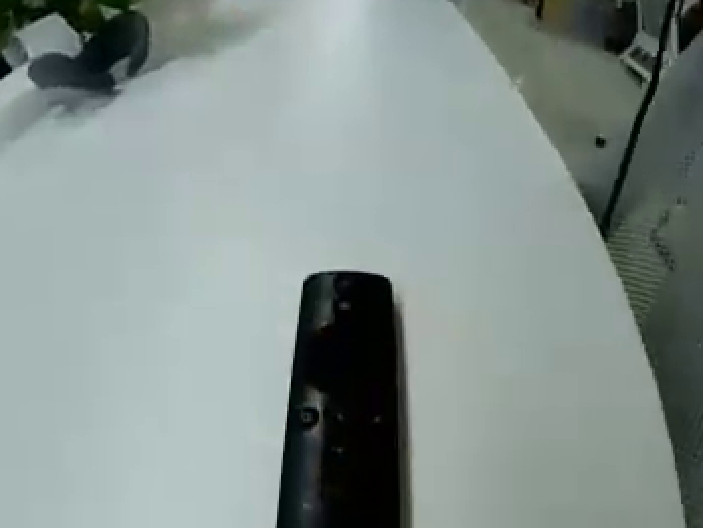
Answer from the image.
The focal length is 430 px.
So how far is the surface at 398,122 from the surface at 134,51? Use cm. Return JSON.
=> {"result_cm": 37.1}
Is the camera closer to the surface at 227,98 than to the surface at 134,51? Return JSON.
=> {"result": true}
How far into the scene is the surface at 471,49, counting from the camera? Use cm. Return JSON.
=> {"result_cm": 48.1}
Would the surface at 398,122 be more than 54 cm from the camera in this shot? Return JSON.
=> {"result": false}
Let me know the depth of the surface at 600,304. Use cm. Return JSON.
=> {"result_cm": 18.6}
